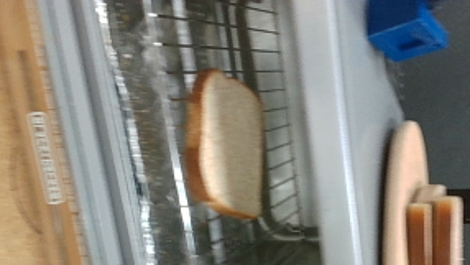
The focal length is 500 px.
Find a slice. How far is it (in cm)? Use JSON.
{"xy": [224, 122], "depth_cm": 37.2}
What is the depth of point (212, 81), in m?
0.359
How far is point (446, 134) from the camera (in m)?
0.593
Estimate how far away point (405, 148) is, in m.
0.374
